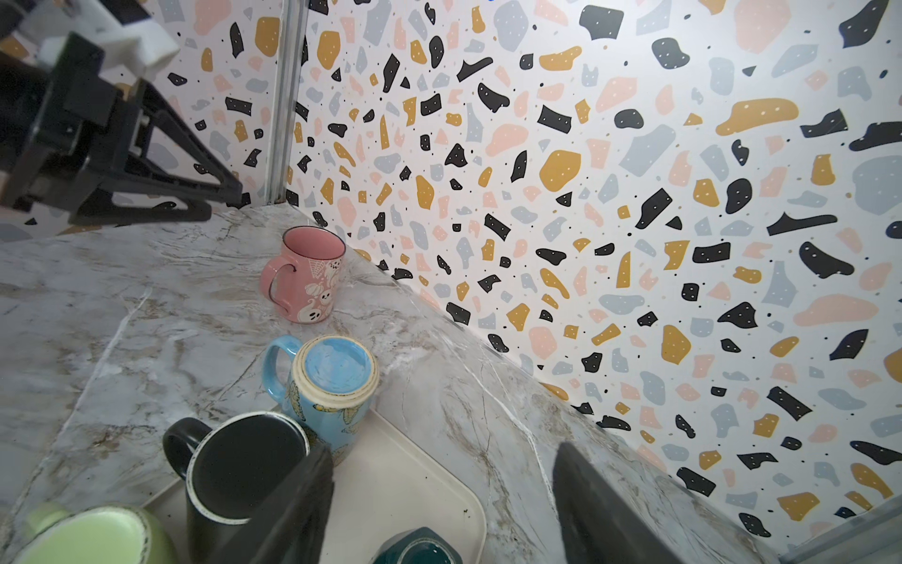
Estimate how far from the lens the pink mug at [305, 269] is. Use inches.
17.2
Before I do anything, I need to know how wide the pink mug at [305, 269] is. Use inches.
3.9
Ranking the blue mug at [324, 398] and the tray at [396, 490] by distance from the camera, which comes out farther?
tray
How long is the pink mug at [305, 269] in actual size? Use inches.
5.5
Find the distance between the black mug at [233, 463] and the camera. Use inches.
9.2
